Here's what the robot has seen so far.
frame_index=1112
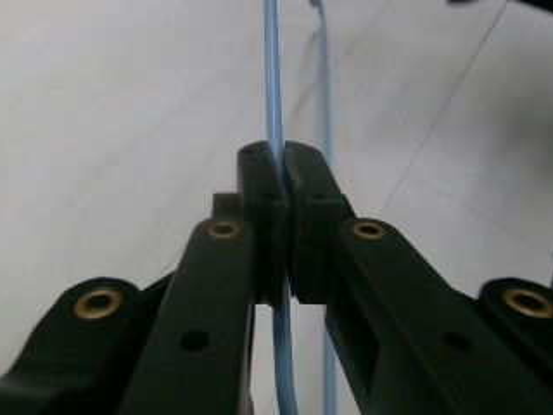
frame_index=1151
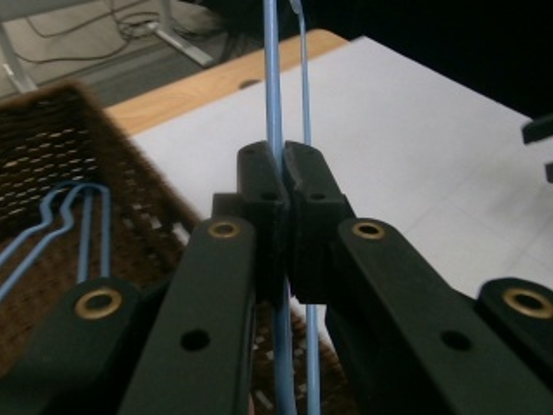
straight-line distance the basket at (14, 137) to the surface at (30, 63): 177.8 centimetres
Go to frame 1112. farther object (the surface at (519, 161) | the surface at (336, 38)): the surface at (336, 38)
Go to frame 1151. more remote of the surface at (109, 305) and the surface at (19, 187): the surface at (19, 187)
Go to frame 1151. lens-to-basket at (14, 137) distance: 29.7 centimetres
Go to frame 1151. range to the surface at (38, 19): 194.9 centimetres
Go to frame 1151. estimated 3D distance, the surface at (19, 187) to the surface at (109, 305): 33.8 centimetres
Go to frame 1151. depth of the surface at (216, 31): 205.3 centimetres
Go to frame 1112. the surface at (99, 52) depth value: 30.1 centimetres
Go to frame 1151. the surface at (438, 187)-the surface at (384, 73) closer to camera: the surface at (438, 187)
